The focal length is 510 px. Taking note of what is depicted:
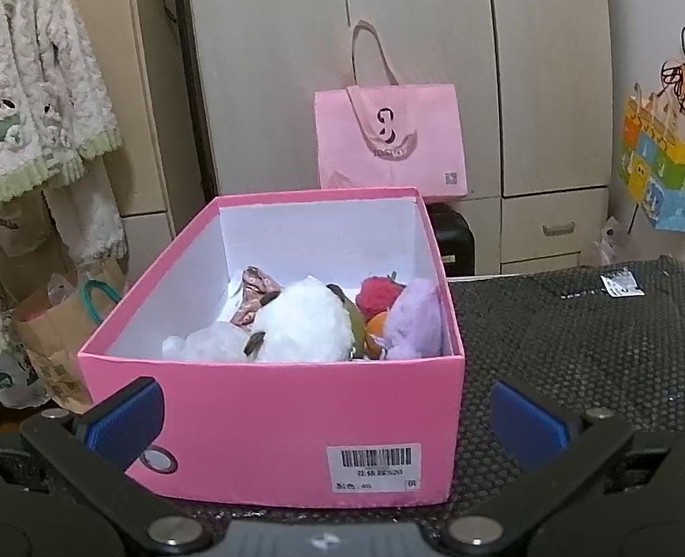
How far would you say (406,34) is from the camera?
3.524ft

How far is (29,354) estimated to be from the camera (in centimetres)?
105.3

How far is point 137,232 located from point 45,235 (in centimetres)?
27.0

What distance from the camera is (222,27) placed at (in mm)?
1032

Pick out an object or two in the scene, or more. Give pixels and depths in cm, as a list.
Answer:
- hanging fleece robe [1, 79]: 77.5 cm
- soft toys [309, 320]: 32.9 cm
- pink box [289, 422]: 25.2 cm

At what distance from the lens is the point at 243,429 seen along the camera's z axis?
0.841 ft

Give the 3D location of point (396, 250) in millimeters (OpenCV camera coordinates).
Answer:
(54, -28, 506)

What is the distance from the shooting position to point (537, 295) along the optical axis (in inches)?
19.40

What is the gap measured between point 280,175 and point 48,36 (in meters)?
0.65

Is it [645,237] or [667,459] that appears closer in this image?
[667,459]

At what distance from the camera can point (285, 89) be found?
1.10m

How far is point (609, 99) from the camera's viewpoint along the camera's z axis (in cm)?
117.9

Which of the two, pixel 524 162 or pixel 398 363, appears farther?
pixel 524 162

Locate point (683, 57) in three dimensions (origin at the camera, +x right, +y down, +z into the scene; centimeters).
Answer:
(74.7, -46.8, 85.3)

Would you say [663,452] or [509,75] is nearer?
[663,452]

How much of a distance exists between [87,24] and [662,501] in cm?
141.1

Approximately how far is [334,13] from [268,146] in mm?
347

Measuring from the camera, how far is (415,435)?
0.825 ft
